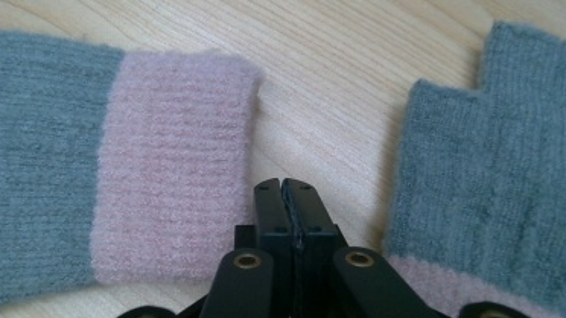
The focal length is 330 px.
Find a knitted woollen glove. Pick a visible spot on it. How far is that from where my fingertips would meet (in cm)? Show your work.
Where the fingertips would meet: pixel (279, 201), depth ≈ 11.2 cm
Knitted woollen glove: pixel (92, 134), depth ≈ 11.9 cm
Forward = object depth - fingertip depth = 11.9 - 11.2 = 0.7 cm
Right of the fingertips ≈ -6.7 cm
Down from the fingertips ≈ -2.4 cm
Straight-line distance = sqrt(forward^2 + right^2 + down^2) = sqrt(0.7^2 + (-6.7)^2 + (-2.4)^2) = 7.2 cm
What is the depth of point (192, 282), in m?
0.104
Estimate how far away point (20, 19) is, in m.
0.143
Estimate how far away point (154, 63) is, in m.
0.124
